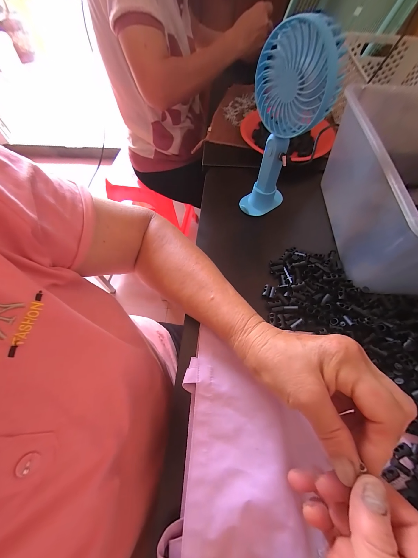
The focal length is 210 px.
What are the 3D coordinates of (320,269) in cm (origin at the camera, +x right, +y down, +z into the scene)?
(16.3, -1.3, 31.0)

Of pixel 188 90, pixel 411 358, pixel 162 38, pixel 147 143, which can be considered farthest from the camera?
pixel 147 143

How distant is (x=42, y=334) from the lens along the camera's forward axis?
0.497 feet

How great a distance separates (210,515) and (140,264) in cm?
26.7

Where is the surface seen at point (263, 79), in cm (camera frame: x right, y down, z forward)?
(6.9, -25.2, 26.7)

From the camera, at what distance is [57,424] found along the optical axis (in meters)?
0.155

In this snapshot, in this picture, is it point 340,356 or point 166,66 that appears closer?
point 340,356

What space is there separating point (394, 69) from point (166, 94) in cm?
60.8

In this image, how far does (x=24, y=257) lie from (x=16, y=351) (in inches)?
2.64

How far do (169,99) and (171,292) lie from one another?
1.879ft

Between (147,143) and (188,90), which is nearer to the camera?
(188,90)

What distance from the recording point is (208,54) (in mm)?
542

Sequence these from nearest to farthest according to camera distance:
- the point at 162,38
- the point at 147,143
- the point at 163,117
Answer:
the point at 162,38, the point at 163,117, the point at 147,143

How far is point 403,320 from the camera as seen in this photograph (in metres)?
0.265

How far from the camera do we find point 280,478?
7.59 inches

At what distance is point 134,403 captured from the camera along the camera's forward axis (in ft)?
0.735

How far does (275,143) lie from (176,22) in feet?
1.632

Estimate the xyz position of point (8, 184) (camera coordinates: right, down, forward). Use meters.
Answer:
(-0.144, -0.068, 0.152)

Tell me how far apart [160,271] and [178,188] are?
0.647 meters

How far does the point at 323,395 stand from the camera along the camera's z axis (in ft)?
0.492

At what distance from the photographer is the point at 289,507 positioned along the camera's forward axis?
186 mm

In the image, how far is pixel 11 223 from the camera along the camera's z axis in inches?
5.75

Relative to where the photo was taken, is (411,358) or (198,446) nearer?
(198,446)
